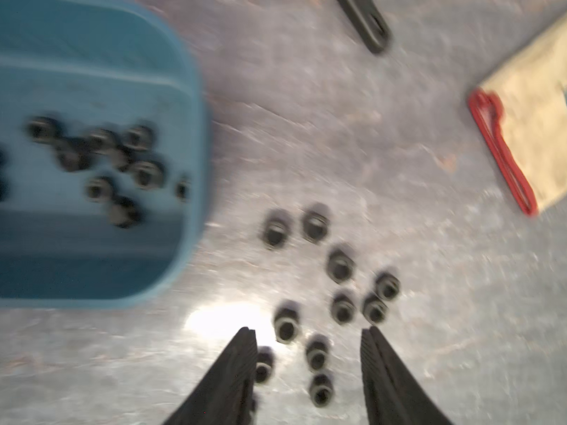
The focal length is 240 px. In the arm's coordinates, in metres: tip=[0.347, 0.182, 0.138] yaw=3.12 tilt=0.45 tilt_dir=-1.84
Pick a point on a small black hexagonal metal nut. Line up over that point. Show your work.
Small black hexagonal metal nut: pixel (341, 264)
Where the gripper would land: (291, 262)
Error right in the image ~ 0.044 m
Error up in the image ~ 0.000 m
Image right, in the arm's axes = (cos(yaw), sin(yaw)) = (cos(3.12), sin(3.12)) = (-1.000, 0.022)
Image up, in the arm's axes = (-sin(yaw), cos(yaw)) = (-0.022, -1.000)
Move = error right * image right + error up * image up = 0.044 * (-1.000, 0.022) + 0.000 * (-0.022, -1.000) = (-0.044, 0.001) m
Target = tip + move = (0.347, 0.182) + (-0.044, 0.001) = (0.303, 0.183) m
Length of the move = sqrt((-0.044)**2 + 0.001**2) = 0.044 m
Lined up to begin with (within 0.02 m)? 0.044 >= 0.02, so no
